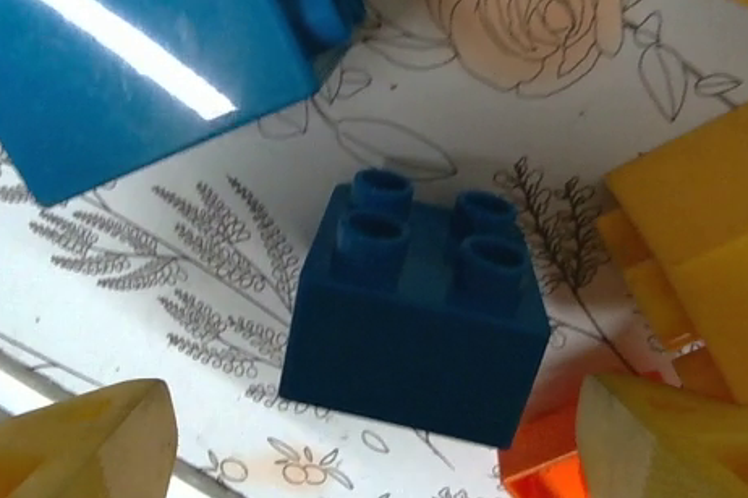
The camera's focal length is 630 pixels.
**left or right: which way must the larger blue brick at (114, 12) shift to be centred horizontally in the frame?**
right

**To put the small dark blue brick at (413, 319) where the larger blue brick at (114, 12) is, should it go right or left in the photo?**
left

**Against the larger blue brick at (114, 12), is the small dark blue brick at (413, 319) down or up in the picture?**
down

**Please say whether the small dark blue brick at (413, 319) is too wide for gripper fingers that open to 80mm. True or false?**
false

